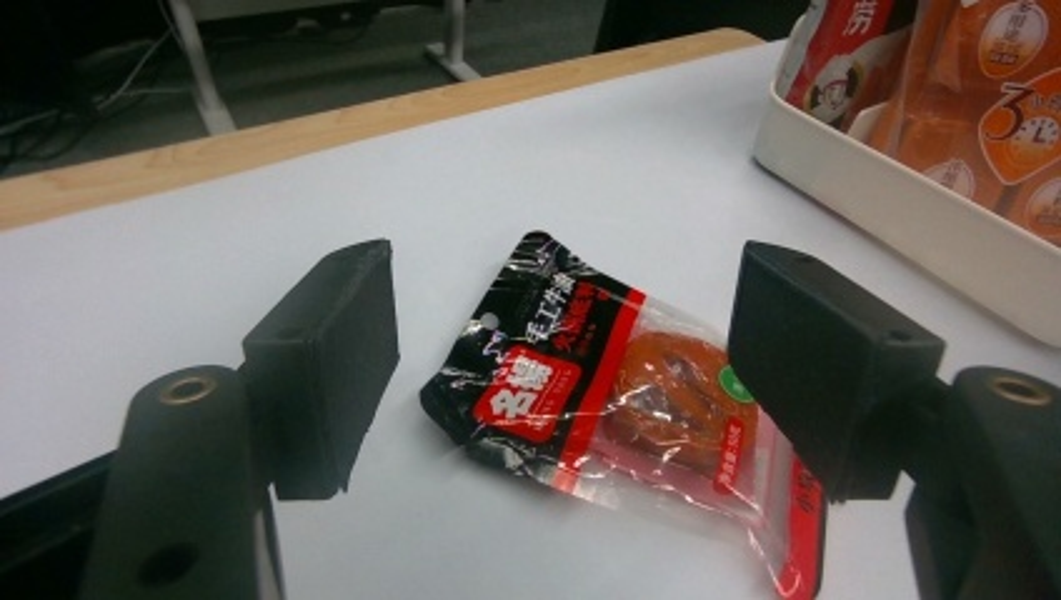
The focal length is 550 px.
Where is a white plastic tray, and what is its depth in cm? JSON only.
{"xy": [997, 263], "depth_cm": 27.7}
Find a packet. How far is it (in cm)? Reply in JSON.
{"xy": [586, 393], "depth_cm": 21.7}
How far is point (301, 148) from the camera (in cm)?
34.3
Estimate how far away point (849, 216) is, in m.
0.334
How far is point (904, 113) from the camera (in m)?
0.306
